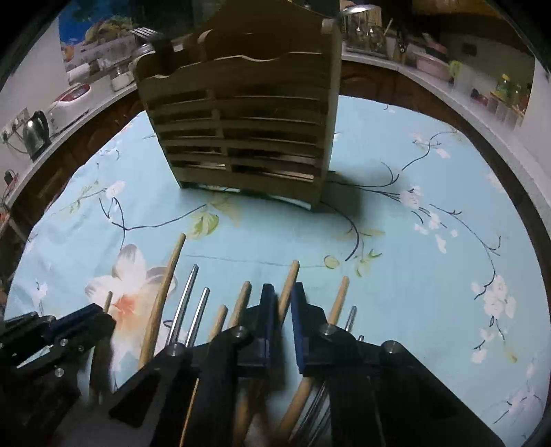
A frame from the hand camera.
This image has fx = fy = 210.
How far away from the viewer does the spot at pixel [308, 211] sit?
about 16.6 centimetres
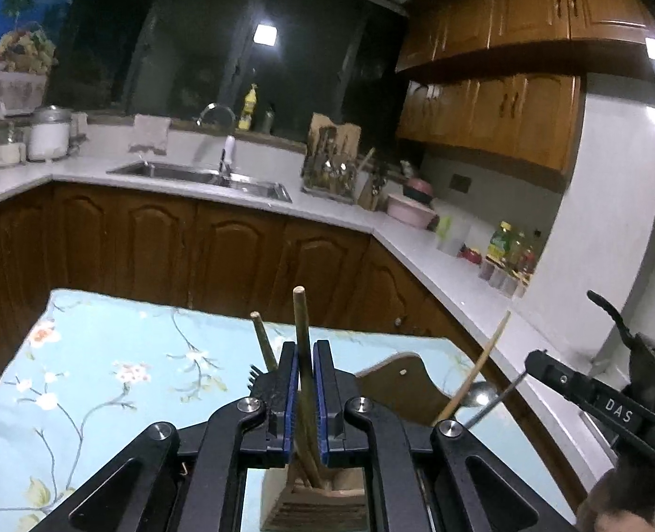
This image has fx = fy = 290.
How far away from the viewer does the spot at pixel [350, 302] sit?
about 130.7 centimetres
